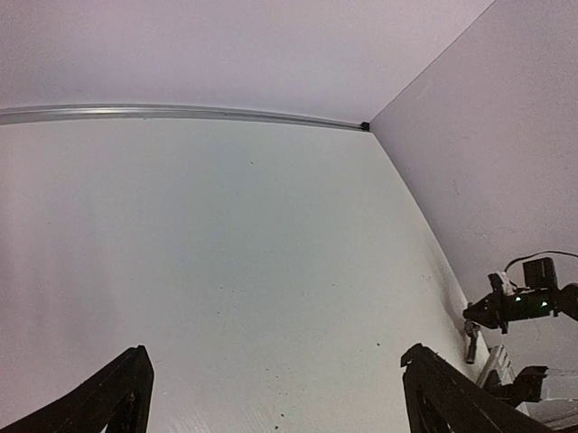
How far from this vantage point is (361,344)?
0.429m

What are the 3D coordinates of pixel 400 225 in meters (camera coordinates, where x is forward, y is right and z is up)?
(0.660, 0.269, -0.033)

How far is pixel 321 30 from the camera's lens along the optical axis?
1.587 ft

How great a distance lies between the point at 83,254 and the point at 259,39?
0.412m

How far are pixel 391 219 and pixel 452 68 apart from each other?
0.445 metres

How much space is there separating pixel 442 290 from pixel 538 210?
307 mm

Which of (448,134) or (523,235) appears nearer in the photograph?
(523,235)

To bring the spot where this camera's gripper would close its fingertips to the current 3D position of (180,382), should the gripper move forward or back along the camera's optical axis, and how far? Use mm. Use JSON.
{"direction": "forward", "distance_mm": 183}

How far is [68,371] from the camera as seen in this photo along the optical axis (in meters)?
0.221

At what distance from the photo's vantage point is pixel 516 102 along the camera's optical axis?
55.3cm

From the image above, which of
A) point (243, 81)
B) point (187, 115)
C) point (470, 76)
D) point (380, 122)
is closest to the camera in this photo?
point (187, 115)

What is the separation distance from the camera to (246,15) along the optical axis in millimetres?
398

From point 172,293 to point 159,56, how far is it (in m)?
0.339

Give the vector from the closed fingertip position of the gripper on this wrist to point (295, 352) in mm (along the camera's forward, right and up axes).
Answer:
(274, 18, -130)

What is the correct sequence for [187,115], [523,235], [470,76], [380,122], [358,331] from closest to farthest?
[358,331], [187,115], [523,235], [470,76], [380,122]

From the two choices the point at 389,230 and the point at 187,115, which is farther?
the point at 389,230

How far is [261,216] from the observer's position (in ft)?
1.499

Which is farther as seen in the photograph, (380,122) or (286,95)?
(380,122)

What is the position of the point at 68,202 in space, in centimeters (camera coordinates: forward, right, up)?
(30.5, -25.4, 1.0)

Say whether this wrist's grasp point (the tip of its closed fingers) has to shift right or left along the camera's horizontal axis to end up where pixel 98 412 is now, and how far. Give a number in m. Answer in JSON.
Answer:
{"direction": "left", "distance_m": 0.048}

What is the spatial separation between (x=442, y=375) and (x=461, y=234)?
2.506 feet

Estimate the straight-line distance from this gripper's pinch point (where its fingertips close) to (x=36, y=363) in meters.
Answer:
0.278

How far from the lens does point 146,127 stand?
425mm

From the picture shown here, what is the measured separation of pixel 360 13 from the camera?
0.471m

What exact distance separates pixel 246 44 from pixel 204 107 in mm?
141

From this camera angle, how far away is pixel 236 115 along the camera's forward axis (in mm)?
563

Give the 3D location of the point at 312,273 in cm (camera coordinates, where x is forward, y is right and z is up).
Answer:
(45.2, 4.5, -9.4)
